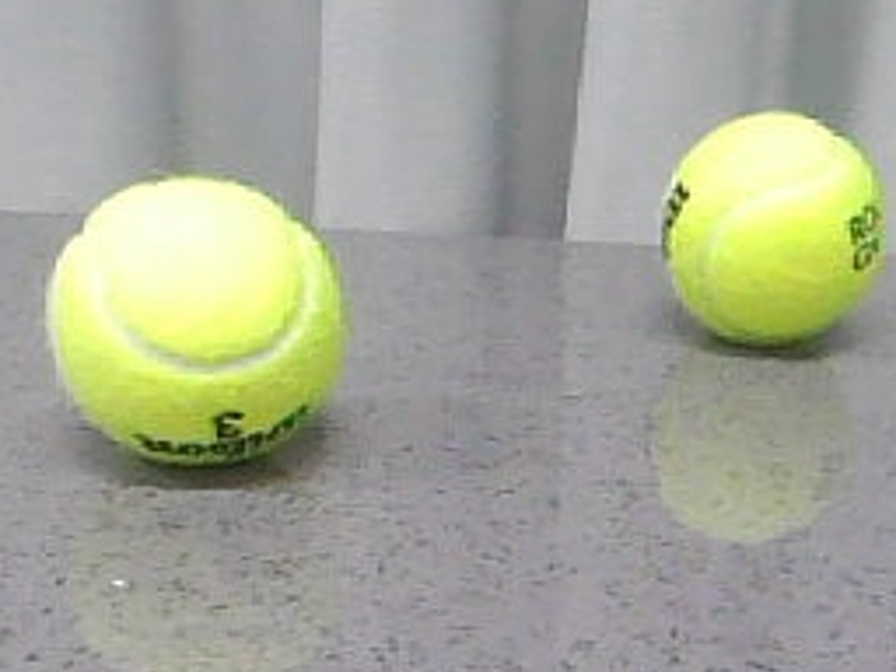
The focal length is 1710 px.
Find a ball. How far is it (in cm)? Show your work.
Location: (197, 334)
Opposite edges: (47, 320), (344, 320)
Size in the image = 344 - 47 = 297 px
True size ≈ 6.7 cm
Depth = focal length * true size / size in the image = 1710 * 6.7 / 297 = 38.6 cm
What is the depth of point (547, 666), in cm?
32.7
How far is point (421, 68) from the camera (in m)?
0.62
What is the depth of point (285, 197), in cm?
65.2
